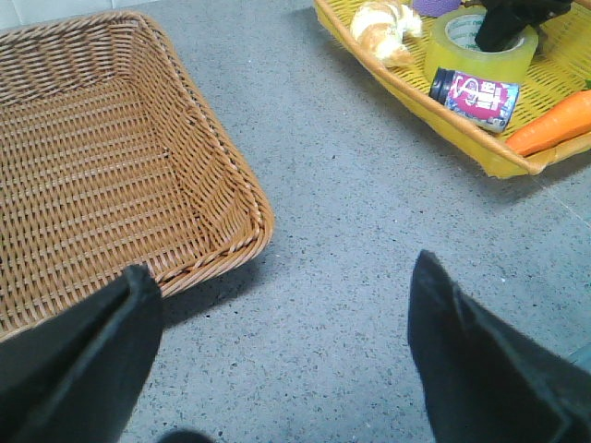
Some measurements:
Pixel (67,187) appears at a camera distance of 15.0 in.
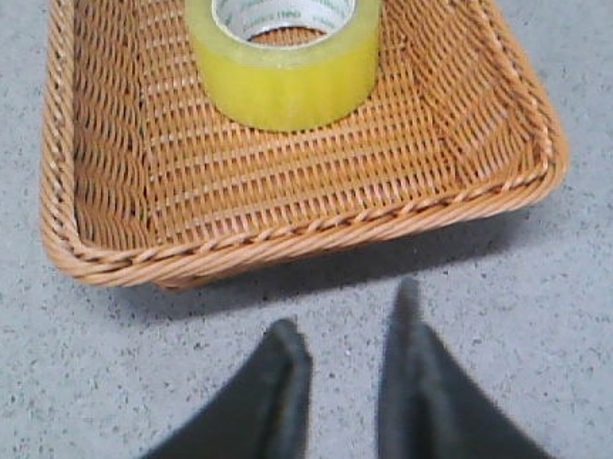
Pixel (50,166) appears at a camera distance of 13.1 in.
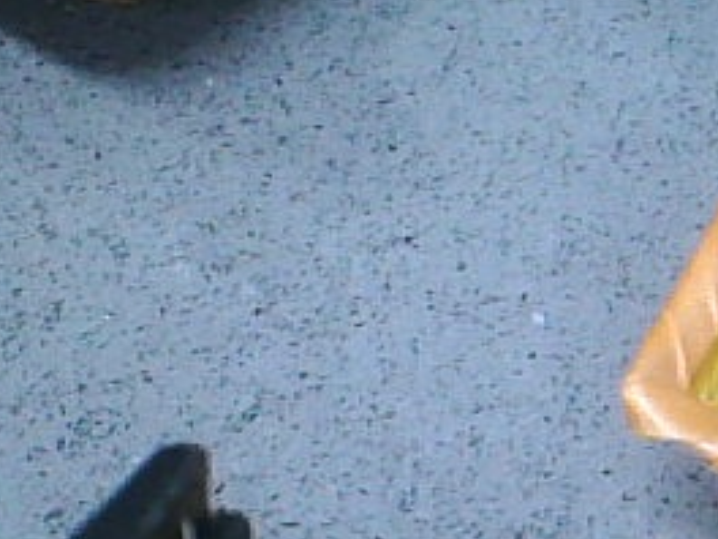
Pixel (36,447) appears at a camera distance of 14.0 in.
